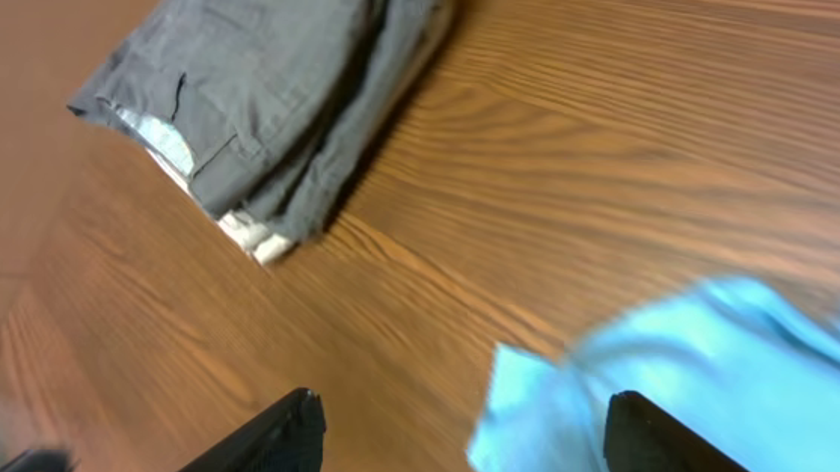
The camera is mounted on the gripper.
how far forward must the claw go to be level with the blue cloth at pixel (818, 403)
(in metres) Return JSON.
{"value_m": 0.094}

I'm trying to aim at the fabric at pixel (254, 80) — tell me the sideways and up/down shift. (in metres) Return JSON. Count left and up as positive.
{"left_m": 0.147, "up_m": 0.029}

If I'm looking through this camera, how far away is the fabric at pixel (254, 80) in metres? Return JSON.
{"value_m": 0.337}

Does reaching the blue cloth at pixel (818, 403) mean moving the hand left or right? Return JSON.
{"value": "right"}

